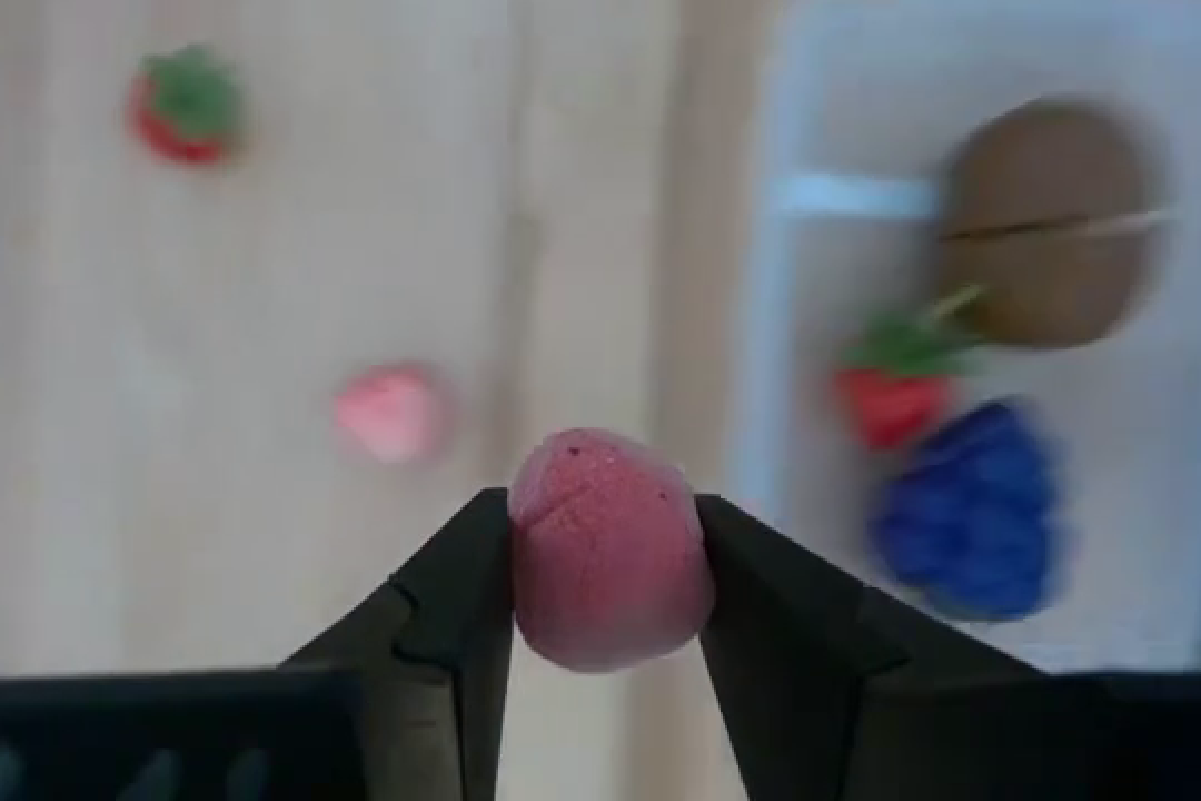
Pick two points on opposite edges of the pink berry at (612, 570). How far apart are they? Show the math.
True size ≈ 3.1 cm
Edges: (604, 432), (618, 668)
Apparent size = sqrt((618 - 604)^2 + (668 - 432)^2) = 236 px
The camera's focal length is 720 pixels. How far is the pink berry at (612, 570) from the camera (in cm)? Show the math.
Depth = focal length * true size / apparent size = 720 * 3.1 / 236 = 9.5 cm
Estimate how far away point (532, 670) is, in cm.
22.8
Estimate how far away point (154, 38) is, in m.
0.217
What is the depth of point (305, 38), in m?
0.218
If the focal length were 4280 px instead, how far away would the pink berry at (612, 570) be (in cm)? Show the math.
Depth = focal length * true size / apparent size = 4280 * 3.1 / 236 = 56.2 cm
